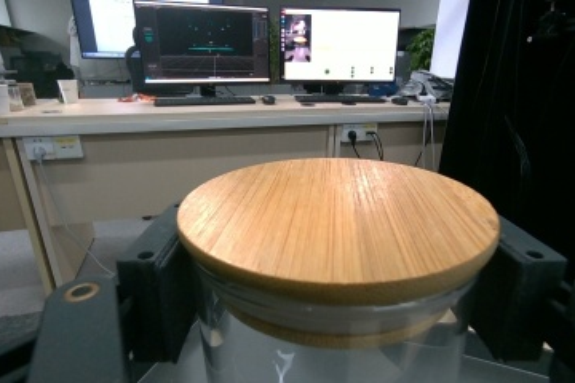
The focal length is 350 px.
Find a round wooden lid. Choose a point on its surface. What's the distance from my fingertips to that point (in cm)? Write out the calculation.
Where the fingertips would meet: at (324, 214), depth ~ 11.4 cm
Round wooden lid: at (350, 232), depth ~ 7.0 cm
Forward = object depth - fingertip depth = 7.0 - 11.4 = -4.4 cm
Right of the fingertips ~ 0.2 cm
Down from the fingertips ~ 0.1 cm
Total distance = sqrt(forward**2 + right**2 + down**2) = sqrt((-4.4)**2 + 0.2**2 + 0.1**2) = 4.4 cm
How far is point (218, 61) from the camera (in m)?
1.628
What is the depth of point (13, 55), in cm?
477.9
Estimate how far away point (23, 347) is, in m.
0.061
